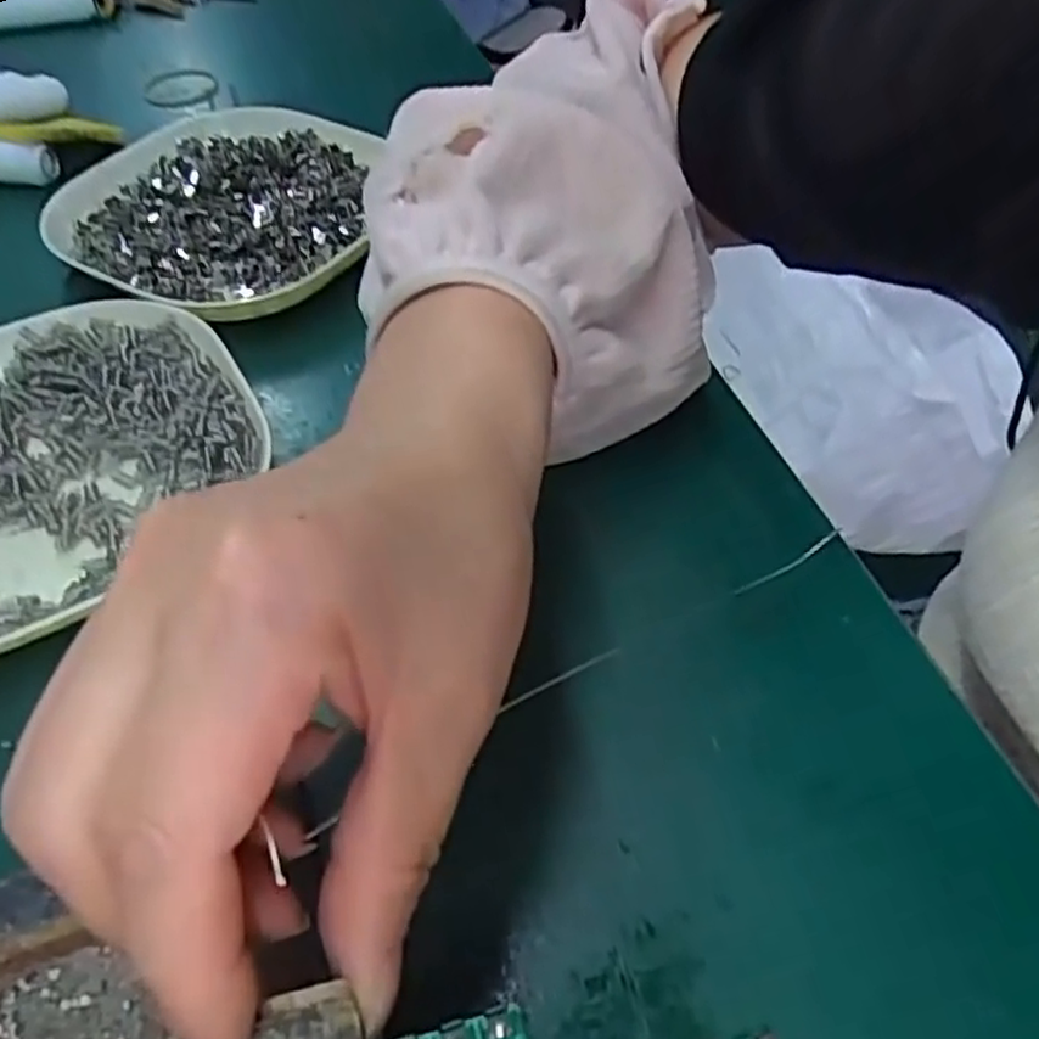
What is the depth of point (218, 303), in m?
0.373
